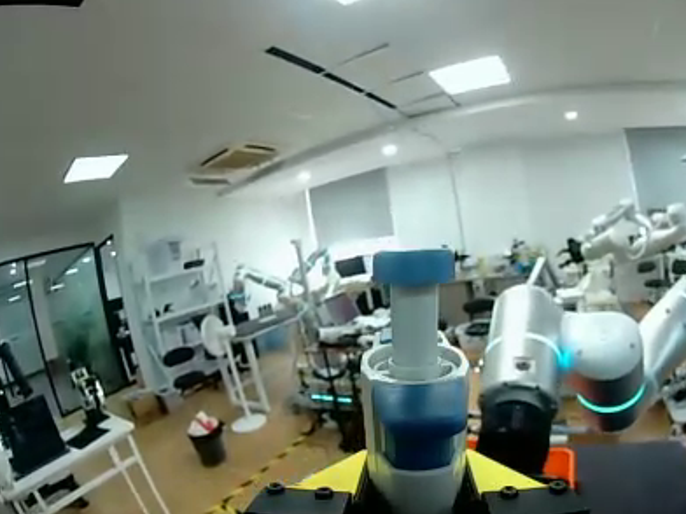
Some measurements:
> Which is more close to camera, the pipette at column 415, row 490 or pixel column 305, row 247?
pipette at column 415, row 490
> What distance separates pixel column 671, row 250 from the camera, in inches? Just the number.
130.5
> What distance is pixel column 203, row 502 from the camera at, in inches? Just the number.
71.6
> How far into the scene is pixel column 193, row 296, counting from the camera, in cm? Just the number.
481.0
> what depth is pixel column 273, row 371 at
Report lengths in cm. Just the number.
437.6
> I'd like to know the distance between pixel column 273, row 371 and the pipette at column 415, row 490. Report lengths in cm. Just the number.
458.4
